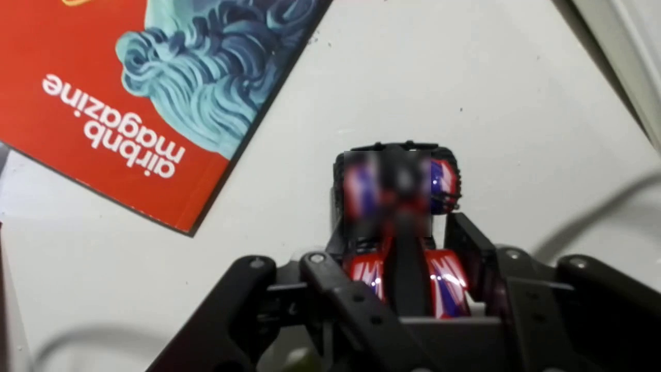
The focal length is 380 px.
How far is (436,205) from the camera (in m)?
0.152

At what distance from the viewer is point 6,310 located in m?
0.201

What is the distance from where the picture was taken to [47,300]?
201 mm

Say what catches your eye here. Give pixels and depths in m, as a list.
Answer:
- toy car (406, 269): 0.139 m

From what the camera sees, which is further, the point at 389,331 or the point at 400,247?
the point at 400,247

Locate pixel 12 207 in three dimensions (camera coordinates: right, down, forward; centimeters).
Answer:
(-15.8, 0.9, 18.8)

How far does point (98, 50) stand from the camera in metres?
0.165

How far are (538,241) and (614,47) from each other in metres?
0.105

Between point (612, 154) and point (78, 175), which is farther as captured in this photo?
point (612, 154)

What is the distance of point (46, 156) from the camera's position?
17.3 centimetres

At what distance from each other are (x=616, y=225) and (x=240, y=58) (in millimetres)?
218

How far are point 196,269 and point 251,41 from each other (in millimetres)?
119

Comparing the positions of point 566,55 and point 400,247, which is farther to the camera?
point 566,55

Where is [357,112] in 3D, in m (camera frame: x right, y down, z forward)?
(0.012, -0.038, 0.188)

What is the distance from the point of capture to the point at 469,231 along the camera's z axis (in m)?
0.146

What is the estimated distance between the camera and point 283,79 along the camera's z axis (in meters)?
0.182

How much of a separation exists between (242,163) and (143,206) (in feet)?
0.168

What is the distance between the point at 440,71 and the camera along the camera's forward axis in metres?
0.186
